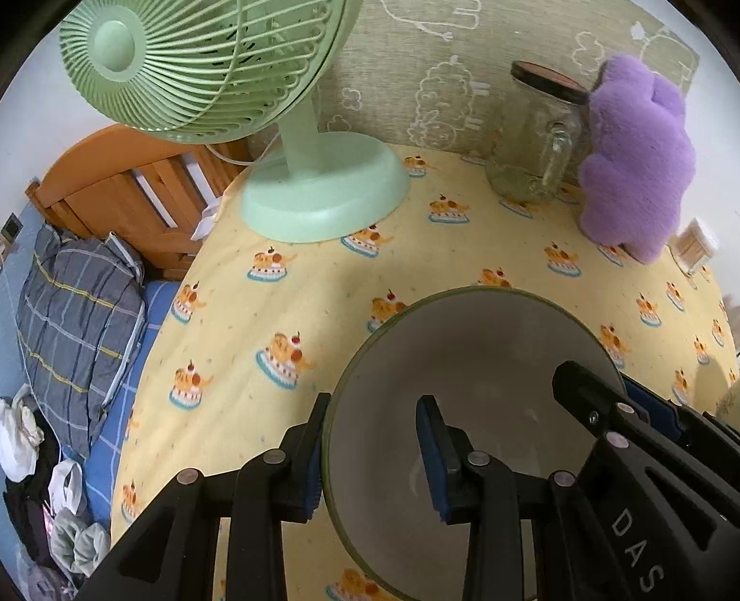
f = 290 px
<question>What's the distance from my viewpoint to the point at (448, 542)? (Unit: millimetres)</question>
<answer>89 mm or so.</answer>
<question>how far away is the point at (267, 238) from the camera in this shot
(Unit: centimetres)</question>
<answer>24.9 cm from the camera.</answer>
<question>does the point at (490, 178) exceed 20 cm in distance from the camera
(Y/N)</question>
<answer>Y</answer>
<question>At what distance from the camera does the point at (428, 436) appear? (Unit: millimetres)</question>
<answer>82 mm, roughly.</answer>
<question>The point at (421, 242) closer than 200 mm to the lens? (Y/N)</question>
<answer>N</answer>
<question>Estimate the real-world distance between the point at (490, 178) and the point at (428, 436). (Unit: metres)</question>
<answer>0.268 m or so.</answer>
